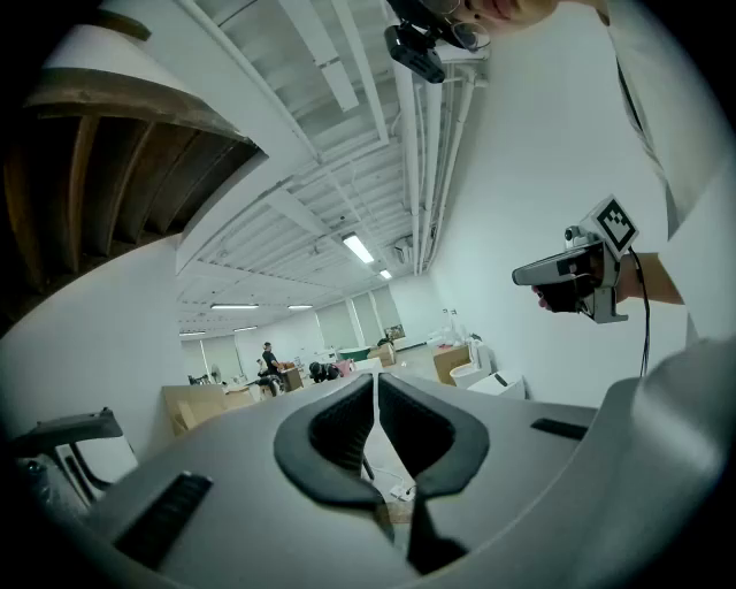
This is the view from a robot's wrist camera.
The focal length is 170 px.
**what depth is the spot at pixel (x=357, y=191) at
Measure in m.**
1.693 m.

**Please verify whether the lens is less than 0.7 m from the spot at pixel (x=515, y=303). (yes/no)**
No.

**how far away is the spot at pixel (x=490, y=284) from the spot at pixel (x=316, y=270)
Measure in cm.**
310.2 cm.

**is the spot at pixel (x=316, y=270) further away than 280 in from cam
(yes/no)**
No.

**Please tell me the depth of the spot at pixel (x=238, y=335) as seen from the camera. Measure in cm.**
464.7 cm.

